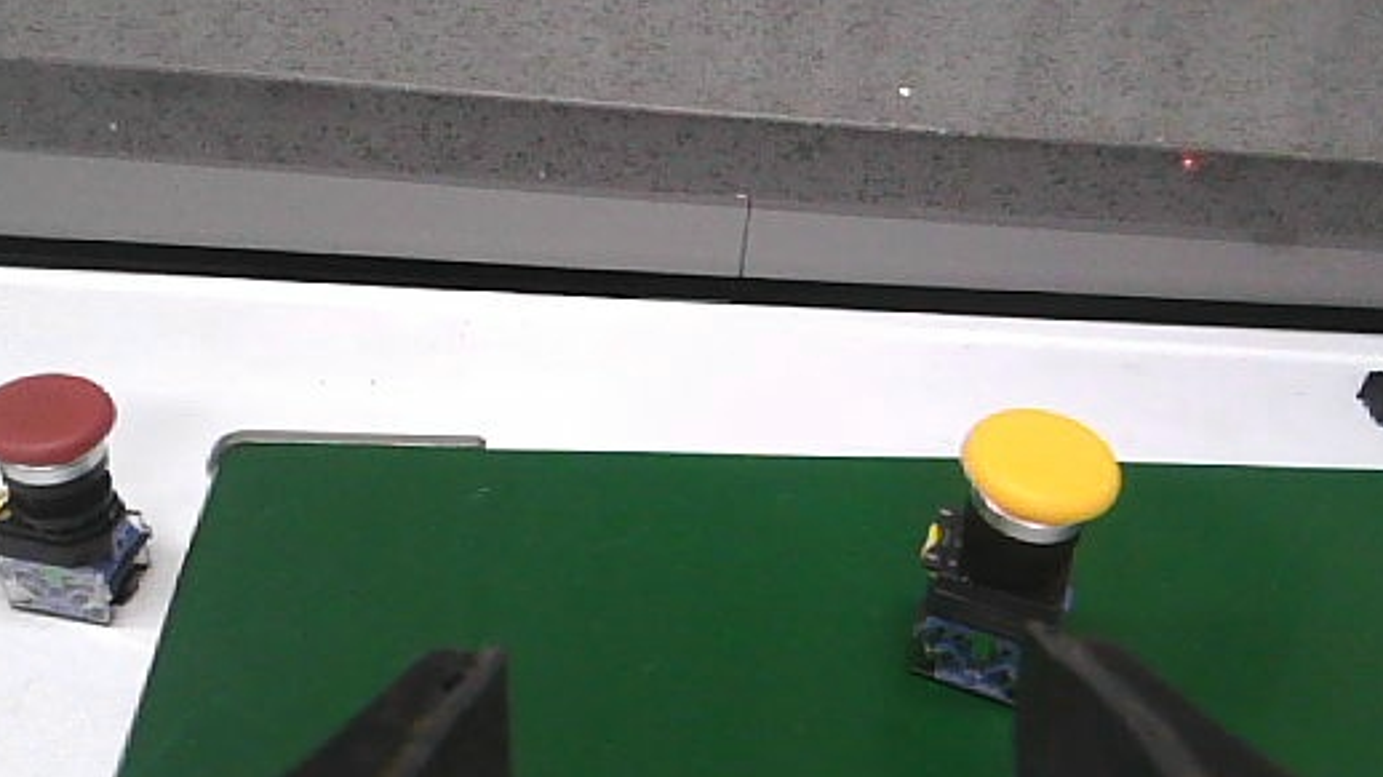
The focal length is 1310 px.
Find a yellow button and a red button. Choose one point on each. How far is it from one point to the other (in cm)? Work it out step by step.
Yellow button: at (1037, 463), depth ≈ 32.4 cm
Red button: at (52, 417), depth ≈ 38.8 cm
Offset across the image ≈ 27.7 cm
Depth offset = 38.8 − 32.4 = 6.4 cm
Straight-line distance = √(offset across the image² + depth offset²) = √(27.7² + 6.4²) = 28.4 cm
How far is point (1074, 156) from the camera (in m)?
0.559
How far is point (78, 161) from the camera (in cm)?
53.9
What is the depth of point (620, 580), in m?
0.373
